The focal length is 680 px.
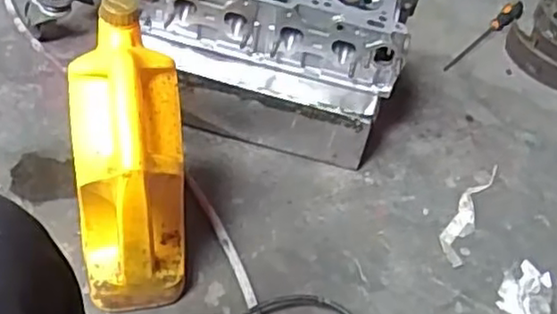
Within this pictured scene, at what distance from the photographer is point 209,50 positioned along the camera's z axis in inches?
39.65

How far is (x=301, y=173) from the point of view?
102.1cm

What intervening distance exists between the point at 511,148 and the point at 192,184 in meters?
0.52

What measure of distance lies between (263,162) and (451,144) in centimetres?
30.8

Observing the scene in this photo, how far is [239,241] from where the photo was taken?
0.94 meters

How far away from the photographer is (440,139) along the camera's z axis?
1107mm

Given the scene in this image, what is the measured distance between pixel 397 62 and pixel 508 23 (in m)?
0.48

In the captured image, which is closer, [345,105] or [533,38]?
[345,105]

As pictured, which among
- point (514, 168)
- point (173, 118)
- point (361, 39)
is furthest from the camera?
point (514, 168)

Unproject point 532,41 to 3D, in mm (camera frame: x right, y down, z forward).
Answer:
(476, -217, 1280)

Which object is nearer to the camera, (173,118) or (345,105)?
(173,118)

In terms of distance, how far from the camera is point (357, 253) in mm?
939

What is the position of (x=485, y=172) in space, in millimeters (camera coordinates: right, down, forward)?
(317, 22, 1060)

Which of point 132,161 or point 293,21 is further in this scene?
point 293,21

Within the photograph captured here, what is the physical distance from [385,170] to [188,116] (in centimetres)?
31.2

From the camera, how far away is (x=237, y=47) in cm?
99.3

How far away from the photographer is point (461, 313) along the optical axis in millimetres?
896

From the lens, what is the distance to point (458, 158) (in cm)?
107.7

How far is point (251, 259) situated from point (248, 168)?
15.6 centimetres

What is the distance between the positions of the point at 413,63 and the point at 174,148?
626mm

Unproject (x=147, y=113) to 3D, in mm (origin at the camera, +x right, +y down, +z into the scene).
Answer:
(-143, -48, 737)

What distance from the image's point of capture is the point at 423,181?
1.04m

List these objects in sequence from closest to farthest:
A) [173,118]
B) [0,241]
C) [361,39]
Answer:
[0,241], [173,118], [361,39]
